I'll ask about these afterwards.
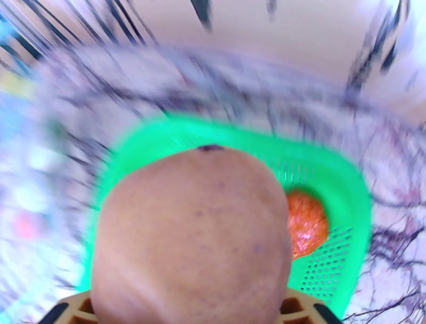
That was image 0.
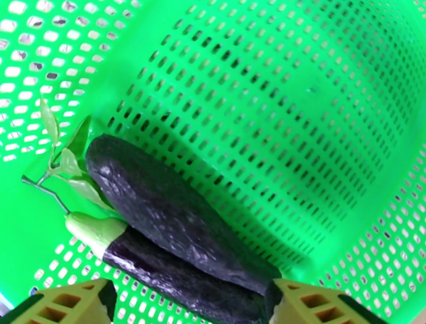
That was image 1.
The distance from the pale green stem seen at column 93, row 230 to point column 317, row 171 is 15.3 cm.
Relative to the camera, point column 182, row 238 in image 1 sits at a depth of 12.2 cm.
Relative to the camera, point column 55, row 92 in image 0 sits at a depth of 37.8 cm.
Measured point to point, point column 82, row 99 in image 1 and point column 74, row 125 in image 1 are 2.1 cm apart.
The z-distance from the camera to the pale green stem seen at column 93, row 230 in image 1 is 12.9 cm.
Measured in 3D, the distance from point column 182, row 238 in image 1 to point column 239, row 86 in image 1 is 9.3 cm.
